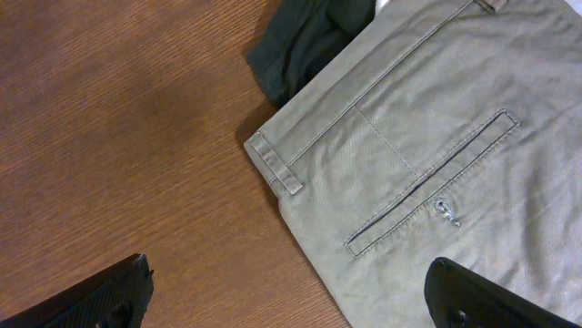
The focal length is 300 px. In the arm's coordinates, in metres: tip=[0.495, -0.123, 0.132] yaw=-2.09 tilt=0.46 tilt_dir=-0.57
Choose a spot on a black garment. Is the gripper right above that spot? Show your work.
Black garment: pixel (314, 25)
Going straight down, the gripper lands at: (284, 215)
Error right in the picture ≈ 0.021 m
Error up in the picture ≈ 0.142 m
Picture right, in the arm's axes = (cos(yaw), sin(yaw)) = (cos(-2.09), sin(-2.09)) = (-0.496, -0.868)
Picture up, in the arm's axes = (-sin(yaw), cos(yaw)) = (0.868, -0.496)
Move = error right × picture right + error up × picture up = 0.021 × (-0.496, -0.868) + 0.142 × (0.868, -0.496) = (0.113, -0.089) m
Goal = tip + move = (0.495, -0.123) + (0.113, -0.089) = (0.608, -0.212) m
Length of the move = √(0.113² + (-0.089)²) = 0.144 m
Lined up (within 0.02 m)? 0.144 ≥ 0.02, so no
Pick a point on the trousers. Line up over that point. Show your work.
Trousers: pixel (416, 155)
Going straight down, the gripper lands at: (284, 215)
Error right in the picture ≈ 0.090 m
Error up in the picture ≈ 0.044 m
Picture right, in the arm's axes = (cos(yaw), sin(yaw)) = (cos(-2.09), sin(-2.09)) = (-0.496, -0.868)
Picture up, in the arm's axes = (-sin(yaw), cos(yaw)) = (0.868, -0.496)
Move = error right × picture right + error up × picture up = 0.090 × (-0.496, -0.868) + 0.044 × (0.868, -0.496) = (-0.006, -0.100) m
Goal = tip + move = (0.495, -0.123) + (-0.006, -0.100) = (0.489, -0.223) m
Length of the move = √((-0.006)² + (-0.100)²) = 0.100 m
Lined up to begin with (within 0.02 m)? 0.100 ≥ 0.02, so no
